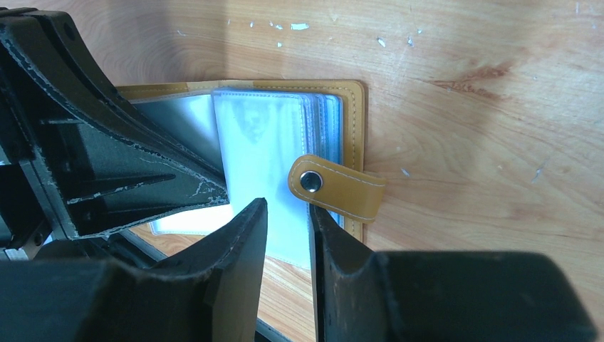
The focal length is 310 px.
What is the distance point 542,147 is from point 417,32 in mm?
59

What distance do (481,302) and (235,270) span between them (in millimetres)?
64

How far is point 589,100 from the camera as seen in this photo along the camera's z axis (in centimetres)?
9.3

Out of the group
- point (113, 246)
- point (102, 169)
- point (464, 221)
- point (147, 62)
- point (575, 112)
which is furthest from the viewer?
point (113, 246)

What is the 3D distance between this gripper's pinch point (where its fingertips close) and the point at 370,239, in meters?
0.046

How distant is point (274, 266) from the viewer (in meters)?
0.205

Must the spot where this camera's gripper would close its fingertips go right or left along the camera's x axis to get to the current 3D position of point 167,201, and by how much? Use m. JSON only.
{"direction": "left", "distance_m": 0.067}

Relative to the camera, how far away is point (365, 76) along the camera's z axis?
4.99 inches

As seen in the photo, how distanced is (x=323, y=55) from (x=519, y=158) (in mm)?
86

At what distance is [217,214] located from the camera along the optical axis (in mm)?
194

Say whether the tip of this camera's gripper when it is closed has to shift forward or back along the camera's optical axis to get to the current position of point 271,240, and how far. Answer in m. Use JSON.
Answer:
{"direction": "forward", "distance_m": 0.024}

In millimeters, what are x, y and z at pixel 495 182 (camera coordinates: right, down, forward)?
(74, 5, 115)

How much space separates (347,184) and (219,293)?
0.077 meters

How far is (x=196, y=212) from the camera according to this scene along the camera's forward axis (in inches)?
7.73

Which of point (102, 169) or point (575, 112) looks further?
point (102, 169)

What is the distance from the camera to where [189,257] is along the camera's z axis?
7.9cm

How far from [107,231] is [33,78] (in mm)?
82

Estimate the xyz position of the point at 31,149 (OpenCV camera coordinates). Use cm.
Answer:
(-11.1, -0.8, 12.5)

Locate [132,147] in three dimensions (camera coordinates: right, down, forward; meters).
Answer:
(-0.082, -0.010, 0.149)

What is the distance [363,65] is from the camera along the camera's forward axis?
0.411ft

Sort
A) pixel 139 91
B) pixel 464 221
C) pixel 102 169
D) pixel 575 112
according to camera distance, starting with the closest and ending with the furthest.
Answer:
1. pixel 575 112
2. pixel 464 221
3. pixel 102 169
4. pixel 139 91

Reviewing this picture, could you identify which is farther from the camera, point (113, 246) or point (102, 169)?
point (113, 246)

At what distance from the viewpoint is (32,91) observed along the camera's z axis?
0.121 m

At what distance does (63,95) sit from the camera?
119 mm

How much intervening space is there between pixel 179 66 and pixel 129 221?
0.094 m

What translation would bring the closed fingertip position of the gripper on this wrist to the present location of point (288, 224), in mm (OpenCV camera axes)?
(0, 11, 14)

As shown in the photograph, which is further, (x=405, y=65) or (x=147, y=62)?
(x=147, y=62)
